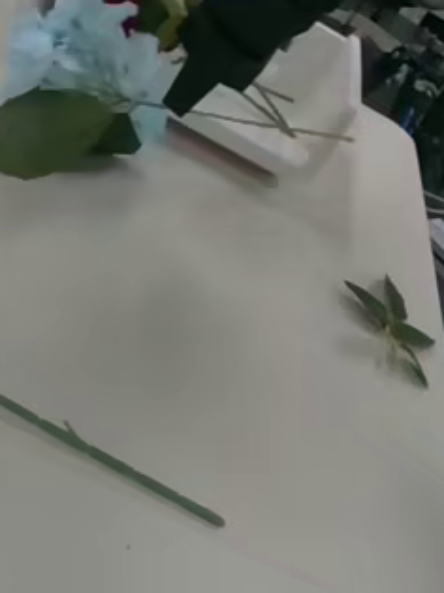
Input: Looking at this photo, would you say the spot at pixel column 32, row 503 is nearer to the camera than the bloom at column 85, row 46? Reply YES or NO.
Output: YES
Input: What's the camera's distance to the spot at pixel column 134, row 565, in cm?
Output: approximately 41.0 centimetres
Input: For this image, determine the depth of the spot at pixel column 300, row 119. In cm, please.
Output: approximately 96.1 centimetres
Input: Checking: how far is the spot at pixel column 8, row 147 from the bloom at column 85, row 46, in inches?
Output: approximately 4.1 inches
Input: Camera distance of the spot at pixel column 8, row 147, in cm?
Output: approximately 60.7 centimetres
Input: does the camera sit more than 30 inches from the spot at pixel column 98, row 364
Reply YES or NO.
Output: NO
